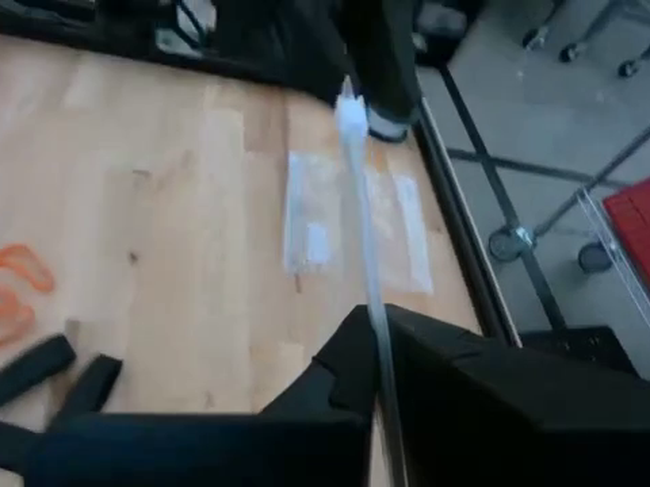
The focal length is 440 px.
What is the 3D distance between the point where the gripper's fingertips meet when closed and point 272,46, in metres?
0.13

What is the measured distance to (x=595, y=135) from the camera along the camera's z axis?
242.1 centimetres

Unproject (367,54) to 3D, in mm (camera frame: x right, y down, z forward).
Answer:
(19, -83, 192)

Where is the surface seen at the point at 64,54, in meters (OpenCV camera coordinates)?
(-0.282, -0.204, 0.475)

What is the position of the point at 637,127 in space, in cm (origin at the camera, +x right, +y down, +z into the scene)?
(192.2, -71.4, 266.2)

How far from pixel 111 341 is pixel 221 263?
0.349ft

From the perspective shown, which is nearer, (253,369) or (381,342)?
(381,342)

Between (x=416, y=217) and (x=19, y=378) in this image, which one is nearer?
(x=19, y=378)

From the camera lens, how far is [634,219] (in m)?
1.17

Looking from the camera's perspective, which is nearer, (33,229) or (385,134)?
(33,229)

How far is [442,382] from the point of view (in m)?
0.07

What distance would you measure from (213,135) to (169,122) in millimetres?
46

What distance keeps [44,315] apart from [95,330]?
37mm

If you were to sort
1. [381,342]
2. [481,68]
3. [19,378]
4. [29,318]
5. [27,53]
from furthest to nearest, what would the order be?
1. [481,68]
2. [27,53]
3. [29,318]
4. [19,378]
5. [381,342]

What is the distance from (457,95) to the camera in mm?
2197

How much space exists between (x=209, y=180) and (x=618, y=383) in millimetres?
416

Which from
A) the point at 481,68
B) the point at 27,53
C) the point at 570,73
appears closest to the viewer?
the point at 27,53

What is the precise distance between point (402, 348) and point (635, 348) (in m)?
1.80

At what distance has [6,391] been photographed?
26.9cm

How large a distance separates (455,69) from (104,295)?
94.59 inches

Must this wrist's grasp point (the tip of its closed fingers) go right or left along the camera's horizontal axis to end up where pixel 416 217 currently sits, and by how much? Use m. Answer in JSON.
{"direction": "right", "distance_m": 0.091}

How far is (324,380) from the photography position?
68 millimetres

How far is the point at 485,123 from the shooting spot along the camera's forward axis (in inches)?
83.43

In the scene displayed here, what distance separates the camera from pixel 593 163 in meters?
2.23

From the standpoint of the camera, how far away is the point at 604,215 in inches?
49.52

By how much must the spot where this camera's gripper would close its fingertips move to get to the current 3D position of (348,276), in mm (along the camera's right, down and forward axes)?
(11, 12, 306)

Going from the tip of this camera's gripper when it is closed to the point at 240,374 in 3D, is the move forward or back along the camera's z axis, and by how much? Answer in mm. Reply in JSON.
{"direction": "forward", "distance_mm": 222}
